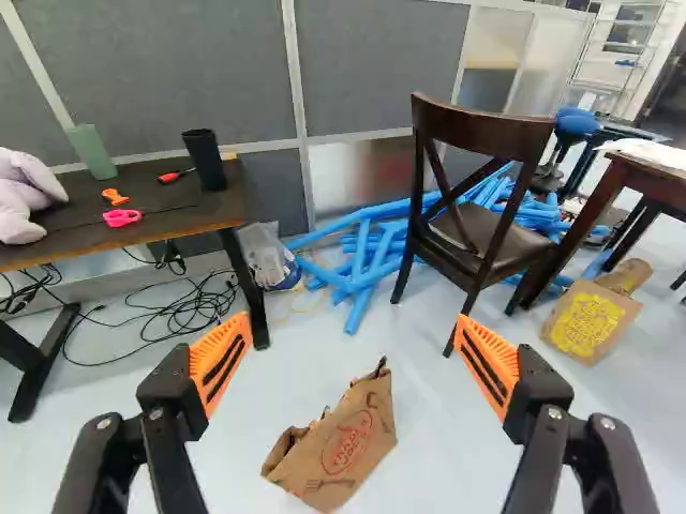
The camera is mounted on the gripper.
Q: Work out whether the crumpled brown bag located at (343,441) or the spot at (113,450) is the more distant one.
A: the crumpled brown bag located at (343,441)
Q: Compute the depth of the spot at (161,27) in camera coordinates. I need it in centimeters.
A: Roughly 87.3cm from the viewpoint.
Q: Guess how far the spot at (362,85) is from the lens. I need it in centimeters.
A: 118.6cm.
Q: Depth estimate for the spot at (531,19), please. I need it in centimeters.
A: It's about 125.2cm away.
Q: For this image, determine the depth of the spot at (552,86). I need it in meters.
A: That's 1.534m.
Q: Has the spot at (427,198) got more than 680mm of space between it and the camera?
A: Yes.
